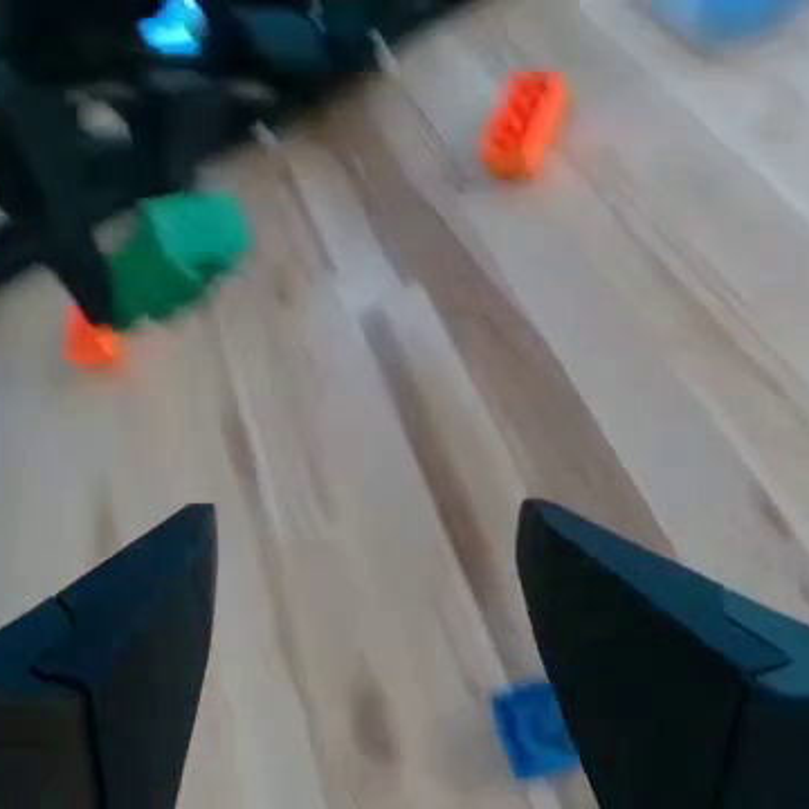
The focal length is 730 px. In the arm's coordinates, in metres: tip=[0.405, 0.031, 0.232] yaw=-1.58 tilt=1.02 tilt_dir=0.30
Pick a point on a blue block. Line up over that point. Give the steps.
Blue block: at (529, 722)
Spot straight below the gripper: (602, 754)
Gap right in the picture: about -0.023 m
Gap up in the picture: about 0.010 m
Picture right, in the arm's axes = (cos(yaw), sin(yaw)) = (cos(-1.58), sin(-1.58)) = (-0.009, -1.000)
Picture up, in the arm's axes = (-sin(yaw), cos(yaw)) = (1.000, -0.009)
Move = gap right * picture right + gap up * picture up = -0.023 * (-0.009, -1.000) + 0.010 * (1.000, -0.009) = (0.010, 0.023) m
Goal = tip + move = (0.405, 0.031) + (0.010, 0.023) = (0.415, 0.054) m
Length of the move = sqrt(0.010^2 + 0.023^2) = 0.025 m
Lined up to begin with (within 0.02 m)? 0.025 >= 0.02, so no
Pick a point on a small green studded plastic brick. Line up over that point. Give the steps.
Small green studded plastic brick: at (189, 239)
Spot straight below the gripper: (602, 754)
Gap right in the picture: about -0.072 m
Gap up in the picture: about 0.129 m
Picture right, in the arm's axes = (cos(yaw), sin(yaw)) = (cos(-1.58), sin(-1.58)) = (-0.009, -1.000)
Picture up, in the arm's axes = (-sin(yaw), cos(yaw)) = (1.000, -0.009)
Move = gap right * picture right + gap up * picture up = -0.072 * (-0.009, -1.000) + 0.129 * (1.000, -0.009) = (0.130, 0.071) m
Goal = tip + move = (0.405, 0.031) + (0.130, 0.071) = (0.535, 0.102) m
Length of the move = sqrt(0.130^2 + 0.071^2) = 0.148 m
Lined up to begin with (within 0.02 m)? 0.148 >= 0.02, so no
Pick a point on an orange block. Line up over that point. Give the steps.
Orange block: at (524, 124)
Spot straight below the gripper: (602, 754)
Gap right in the picture: about 0.032 m, ignoring height (the point only appears left of the landing spot because of the viewpoint)
Gap up in the picture: about 0.339 m
Picture right, in the arm's axes = (cos(yaw), sin(yaw)) = (cos(-1.58), sin(-1.58)) = (-0.009, -1.000)
Picture up, in the arm's axes = (-sin(yaw), cos(yaw)) = (1.000, -0.009)
Move = gap right * picture right + gap up * picture up = 0.032 * (-0.009, -1.000) + 0.339 * (1.000, -0.009) = (0.339, -0.035) m
Goal = tip + move = (0.405, 0.031) + (0.339, -0.035) = (0.744, -0.004) m
Length of the move = sqrt(0.339^2 + (-0.035)^2) = 0.341 m
Lined up to begin with (within 0.02 m)? 0.341 >= 0.02, so no
